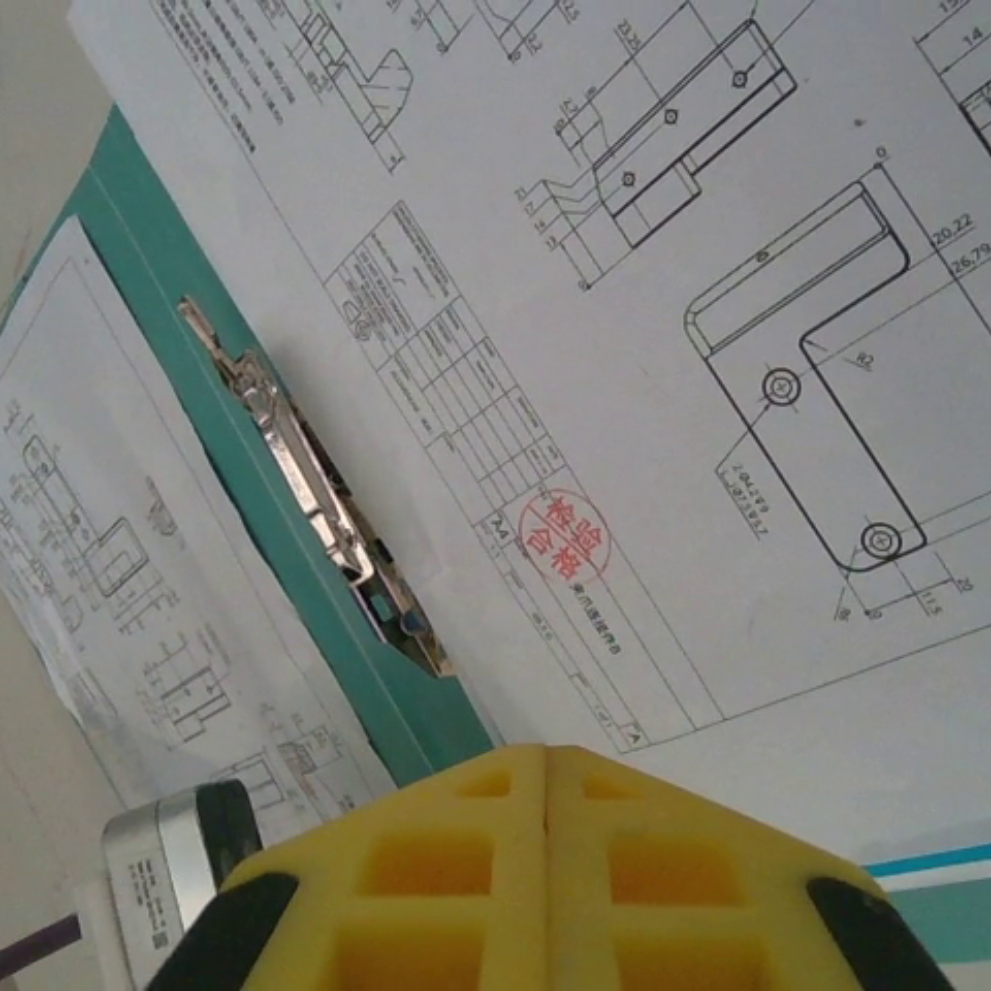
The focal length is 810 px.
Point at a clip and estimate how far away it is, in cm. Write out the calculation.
Location: (347, 537)
Endpoints: (233, 357), (436, 676)
Size in pixels = sqrt((436 - 233)^2 + (676 - 357)^2) = 378 px
Actual size: about 11.3 cm
Distance = focal length * actual size / size in pixels = 810 * 11.3 / 378 = 24.2 cm
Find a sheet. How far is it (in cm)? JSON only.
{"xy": [756, 335], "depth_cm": 15.9}
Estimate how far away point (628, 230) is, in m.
0.17
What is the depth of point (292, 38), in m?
0.20
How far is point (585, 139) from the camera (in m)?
0.17
